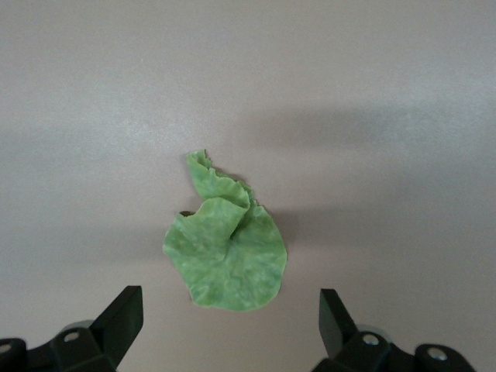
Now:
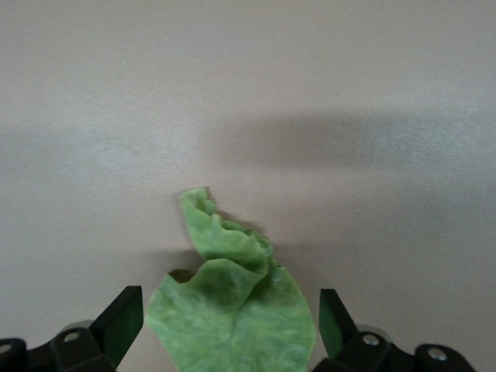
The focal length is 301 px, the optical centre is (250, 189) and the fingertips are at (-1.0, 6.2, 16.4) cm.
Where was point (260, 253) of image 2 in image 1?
[244, 195]
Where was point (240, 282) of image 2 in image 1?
[230, 214]
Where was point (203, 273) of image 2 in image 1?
[204, 208]
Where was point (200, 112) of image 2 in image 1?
[198, 95]
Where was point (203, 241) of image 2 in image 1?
[203, 188]
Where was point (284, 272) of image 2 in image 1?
[263, 210]
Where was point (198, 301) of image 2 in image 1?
[200, 231]
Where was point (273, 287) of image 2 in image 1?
[254, 220]
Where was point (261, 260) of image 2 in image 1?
[245, 199]
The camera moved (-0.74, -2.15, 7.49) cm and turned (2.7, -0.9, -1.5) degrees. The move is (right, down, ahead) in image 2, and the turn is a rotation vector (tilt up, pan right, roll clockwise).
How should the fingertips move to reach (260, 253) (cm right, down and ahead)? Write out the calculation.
Match in image 1: (244, 195)
Lens distortion: small
Corrected for the turn = (244, 195) rotated by (-2.7, 0.9, 1.5) degrees = (248, 209)
Parallax in y = 209 - 253 = -44 px
Pixels from centre = 209 - 189 = 20 px
Depth = (focal length * move down - pixels from centre * move ahead) / parallax = (301 * (-2.15) - 20 * 7.49) / (-44) = (-647.15 - 149.8) / (-44) = -796.95 / (-44) = 18.1 cm
Right of the camera = (x - centre x) * depth / focal length = (260 - 250) * 18.1 / 301 = 0.6 cm
Down from the camera = (y - centre y) * depth / focal length = (253 - 189) * 18.1 / 301 = 3.8 cm
Offset = (right, down, depth) - fingertips = (0.6, 3.8, 18.1) - (-1.0, 6.2, 16.4) = (1.6, -2.4, 1.7) cm
Would closing now pinch that exact spot? no
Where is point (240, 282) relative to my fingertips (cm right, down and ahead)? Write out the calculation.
Match in image 1: (230, 214)
Lens distortion: small
Corrected for the turn = (230, 214) rotated by (-2.7, 0.9, 1.5) degrees = (234, 228)
Parallax in y = 228 - 282 = -54 px
Pixels from centre = 228 - 189 = 39 px
Depth = (focal length * move down - pixels from centre * move ahead) / parallax = (301 * (-2.15) - 39 * 7.49) / (-54) = (-647.15 - 292.11) / (-54) = -939.26 / (-54) = 17.4 cm
Right of the camera = (x - centre x) * depth / focal length = (240 - 250) * 17.4 / 301 = -0.6 cm
Down from the camera = (y - centre y) * depth / focal length = (282 - 189) * 17.4 / 301 = 5.4 cm
Offset = (right, down, depth) - fingertips = (-0.6, 5.4, 17.4) - (-1.0, 6.2, 16.4) = (0.4, -0.8, 1.0) cm
Would closing now pinch that exact spot? maybe
